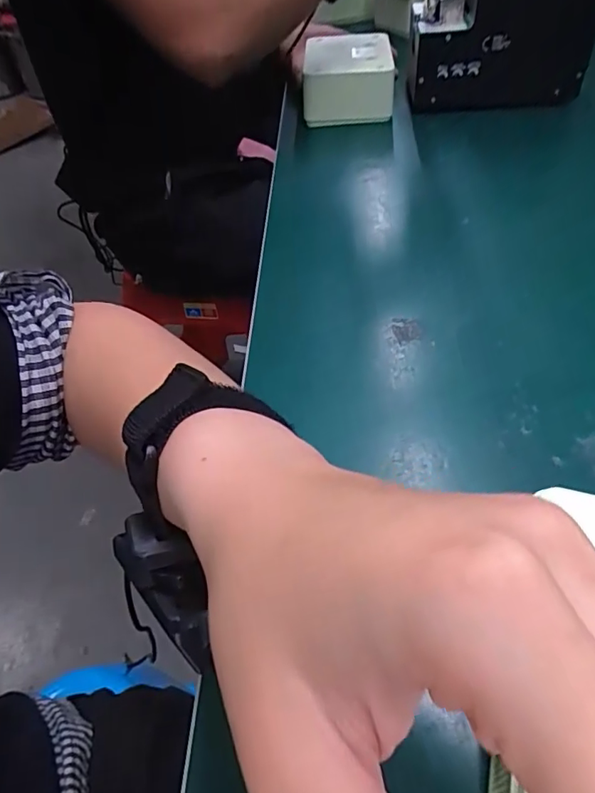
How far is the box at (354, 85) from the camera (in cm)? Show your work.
Opposite edges: (349, 33), (349, 124)
Real span ≈ 11.2 cm
Span in pixels = 124 - 33 = 91 px
Focal length ≈ 510 px
Distance from the camera = focal length × real span / span in pixels = 510 × 11.2 / 91 = 62.8 cm
